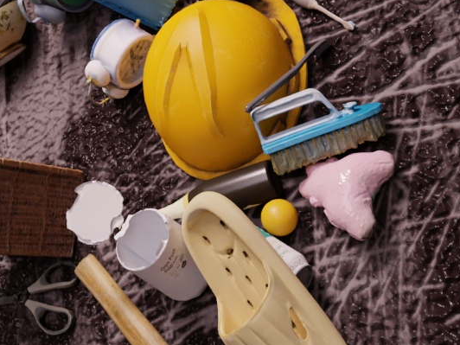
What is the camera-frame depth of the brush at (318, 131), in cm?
86.9
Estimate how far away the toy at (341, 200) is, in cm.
84.7
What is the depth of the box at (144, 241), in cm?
90.9
